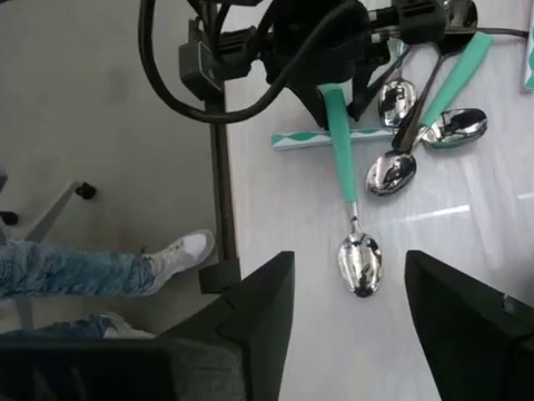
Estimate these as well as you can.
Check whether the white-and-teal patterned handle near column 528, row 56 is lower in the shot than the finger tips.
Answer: no
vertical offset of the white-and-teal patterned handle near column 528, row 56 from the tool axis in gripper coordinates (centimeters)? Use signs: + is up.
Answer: 6.6
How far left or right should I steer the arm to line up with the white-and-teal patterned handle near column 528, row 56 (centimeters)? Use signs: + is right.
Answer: 18.9
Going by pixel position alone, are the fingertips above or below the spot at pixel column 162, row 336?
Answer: above
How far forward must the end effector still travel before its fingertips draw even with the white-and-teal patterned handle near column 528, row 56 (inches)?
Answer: 10.3
